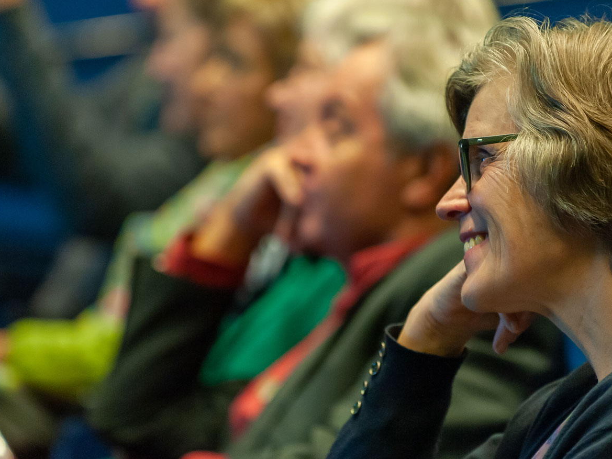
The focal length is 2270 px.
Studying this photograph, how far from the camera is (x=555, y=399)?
6.99 ft

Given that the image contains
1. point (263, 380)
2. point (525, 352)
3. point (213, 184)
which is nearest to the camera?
point (525, 352)

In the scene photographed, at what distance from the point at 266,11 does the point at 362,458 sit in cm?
247

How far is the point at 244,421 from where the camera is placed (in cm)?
376

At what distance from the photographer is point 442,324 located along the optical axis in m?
2.33

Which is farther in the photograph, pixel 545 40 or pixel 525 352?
pixel 525 352

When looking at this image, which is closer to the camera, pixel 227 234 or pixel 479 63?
pixel 479 63

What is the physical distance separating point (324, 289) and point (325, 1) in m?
0.52

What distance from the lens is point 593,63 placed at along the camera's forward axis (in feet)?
6.65

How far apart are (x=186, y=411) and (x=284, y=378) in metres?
0.42

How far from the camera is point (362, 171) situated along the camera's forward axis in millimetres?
3553

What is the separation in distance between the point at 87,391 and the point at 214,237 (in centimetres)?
98

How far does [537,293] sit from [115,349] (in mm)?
3025

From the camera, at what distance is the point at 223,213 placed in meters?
4.18

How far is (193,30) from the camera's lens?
5.40 meters

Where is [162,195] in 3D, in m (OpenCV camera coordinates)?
(-0.40, -0.09, 6.28)

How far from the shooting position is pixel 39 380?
4981mm

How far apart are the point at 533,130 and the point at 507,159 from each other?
0.18 ft

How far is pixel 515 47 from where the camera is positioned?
2159 millimetres

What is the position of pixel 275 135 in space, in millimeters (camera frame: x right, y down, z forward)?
(-67, -207, 5027)

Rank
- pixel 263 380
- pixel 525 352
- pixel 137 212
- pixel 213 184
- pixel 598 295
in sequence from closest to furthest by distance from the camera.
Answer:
pixel 598 295 < pixel 525 352 < pixel 263 380 < pixel 213 184 < pixel 137 212

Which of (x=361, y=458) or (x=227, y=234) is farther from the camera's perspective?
(x=227, y=234)

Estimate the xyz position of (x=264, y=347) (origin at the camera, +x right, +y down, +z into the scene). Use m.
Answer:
(-0.08, 0.22, 4.18)
